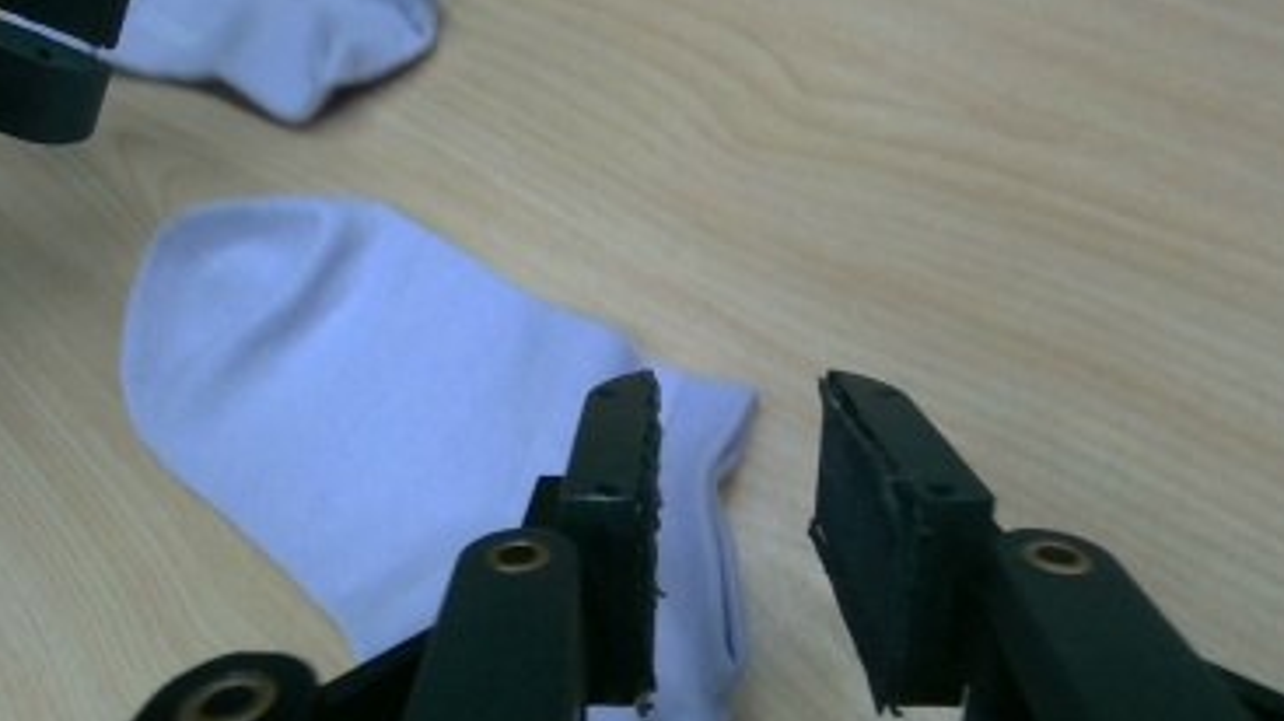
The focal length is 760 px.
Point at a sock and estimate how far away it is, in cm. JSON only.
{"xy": [358, 383], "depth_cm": 17.9}
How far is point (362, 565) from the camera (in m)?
0.157
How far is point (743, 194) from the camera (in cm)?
19.5
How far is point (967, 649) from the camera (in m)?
0.073
